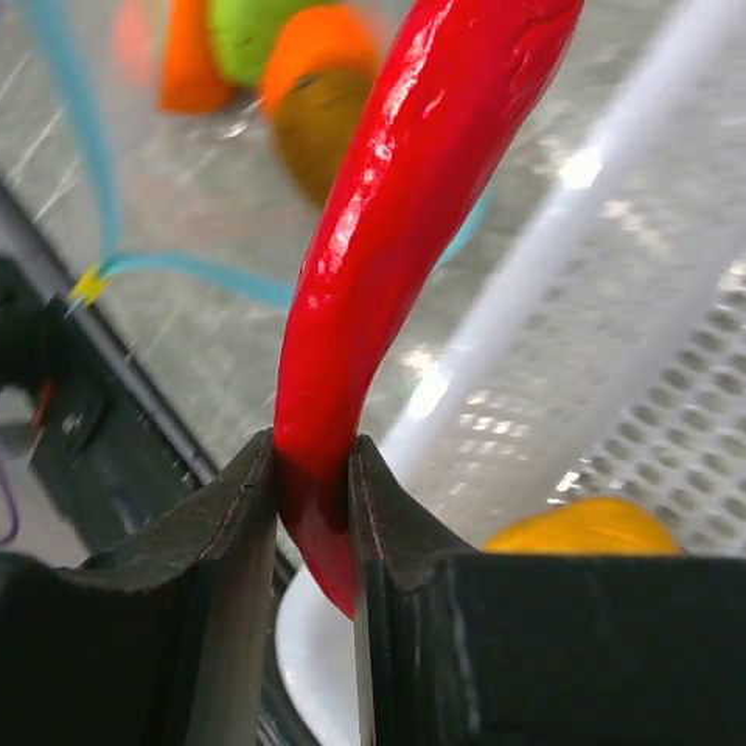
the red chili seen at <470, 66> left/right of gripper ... right
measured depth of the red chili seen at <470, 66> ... 9.8 cm
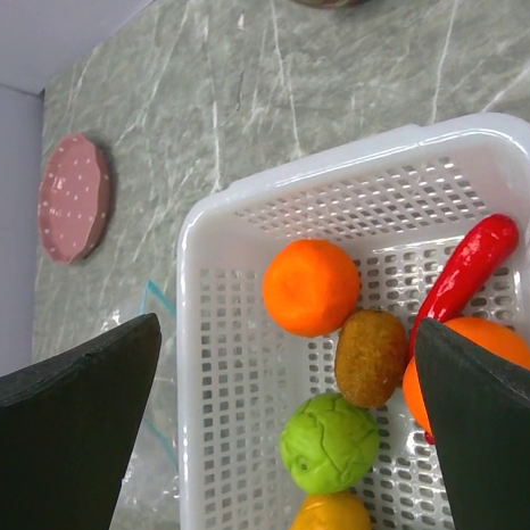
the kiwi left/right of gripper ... right
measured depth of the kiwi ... 29.5 cm
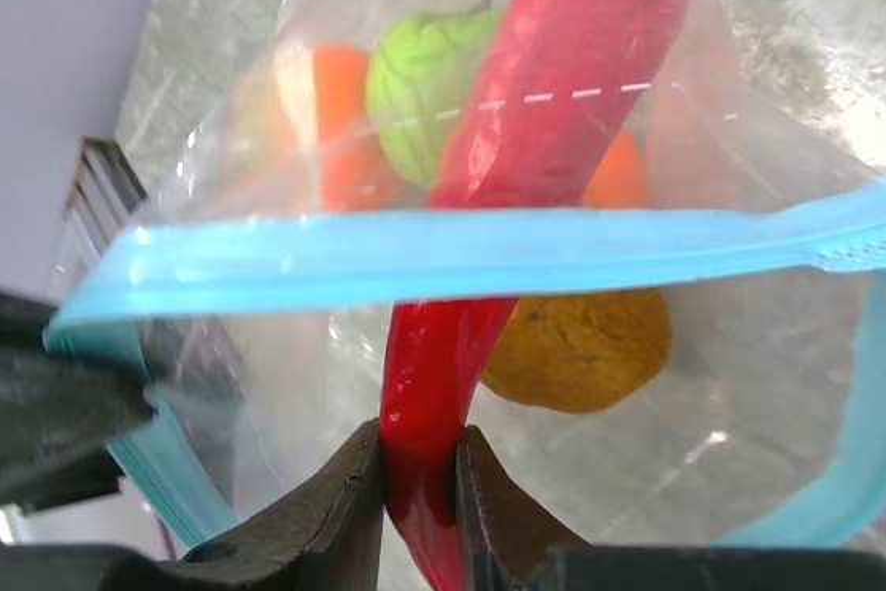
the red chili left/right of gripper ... right
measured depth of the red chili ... 10.2 cm
